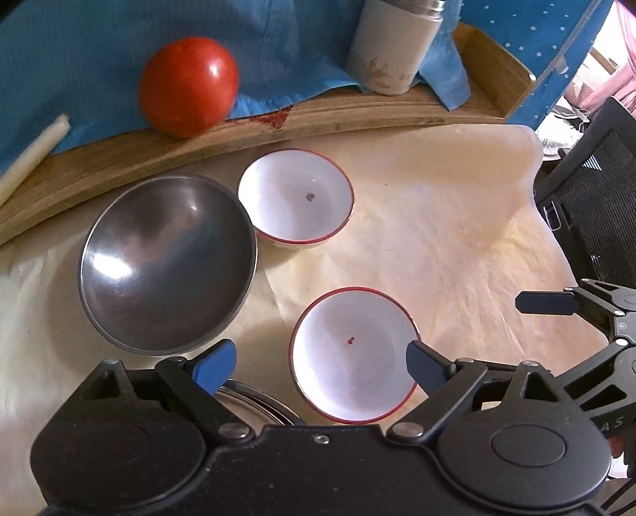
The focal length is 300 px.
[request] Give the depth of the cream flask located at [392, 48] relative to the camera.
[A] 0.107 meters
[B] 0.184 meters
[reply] B
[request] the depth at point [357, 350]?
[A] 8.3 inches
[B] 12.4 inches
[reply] A
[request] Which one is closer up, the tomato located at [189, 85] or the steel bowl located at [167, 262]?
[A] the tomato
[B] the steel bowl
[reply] A
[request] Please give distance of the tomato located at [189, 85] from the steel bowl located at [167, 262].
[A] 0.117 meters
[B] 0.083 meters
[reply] A
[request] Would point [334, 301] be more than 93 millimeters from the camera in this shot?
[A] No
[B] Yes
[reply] B
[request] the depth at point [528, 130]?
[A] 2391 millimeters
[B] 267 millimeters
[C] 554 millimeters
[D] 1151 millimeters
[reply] B
